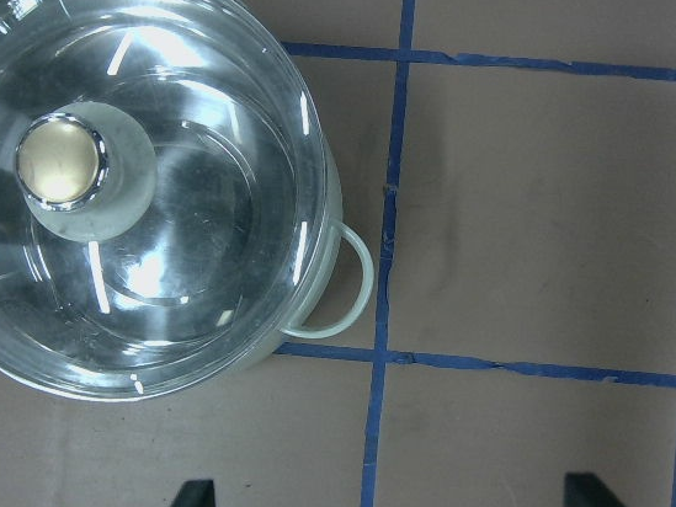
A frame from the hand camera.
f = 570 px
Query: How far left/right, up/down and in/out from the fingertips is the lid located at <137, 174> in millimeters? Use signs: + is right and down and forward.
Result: -114, -100, +131
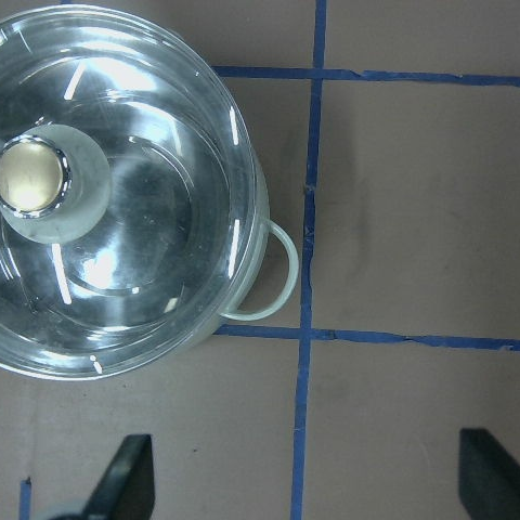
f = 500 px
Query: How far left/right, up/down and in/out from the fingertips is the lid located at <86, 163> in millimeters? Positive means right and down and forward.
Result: -116, -102, +139
